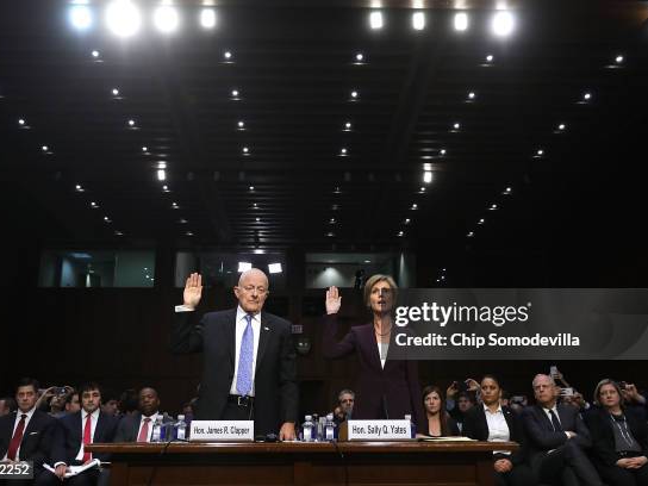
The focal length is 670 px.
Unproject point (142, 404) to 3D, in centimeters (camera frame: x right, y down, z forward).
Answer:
(-149, 132, 544)

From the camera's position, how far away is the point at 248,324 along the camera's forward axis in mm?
2967

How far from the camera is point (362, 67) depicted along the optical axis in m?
8.19

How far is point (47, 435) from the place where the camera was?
15.2 feet

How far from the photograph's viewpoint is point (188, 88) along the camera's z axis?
28.4 feet

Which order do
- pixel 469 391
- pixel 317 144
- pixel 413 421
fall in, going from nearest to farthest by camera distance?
pixel 413 421 → pixel 469 391 → pixel 317 144

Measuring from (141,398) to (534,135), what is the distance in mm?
7139

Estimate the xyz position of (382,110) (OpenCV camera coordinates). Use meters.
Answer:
(0.82, -1.84, 9.26)

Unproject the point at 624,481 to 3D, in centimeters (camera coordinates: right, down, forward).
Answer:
(198, 157, 442)

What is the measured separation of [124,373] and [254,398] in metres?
11.1

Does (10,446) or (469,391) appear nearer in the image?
(10,446)

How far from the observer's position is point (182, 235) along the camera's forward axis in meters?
14.0

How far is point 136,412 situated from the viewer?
5360mm

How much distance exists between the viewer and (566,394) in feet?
24.6

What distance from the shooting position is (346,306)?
44.5ft

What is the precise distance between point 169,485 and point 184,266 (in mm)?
12067

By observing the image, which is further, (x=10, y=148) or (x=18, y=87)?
(x=10, y=148)

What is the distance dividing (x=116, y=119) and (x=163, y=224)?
14.8 ft

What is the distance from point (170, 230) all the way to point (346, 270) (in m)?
3.79

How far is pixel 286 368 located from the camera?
9.77 feet

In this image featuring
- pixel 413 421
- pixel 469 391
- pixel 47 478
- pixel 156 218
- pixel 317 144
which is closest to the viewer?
pixel 413 421

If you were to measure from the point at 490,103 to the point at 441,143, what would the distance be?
1369mm

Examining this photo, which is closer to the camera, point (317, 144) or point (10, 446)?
point (10, 446)
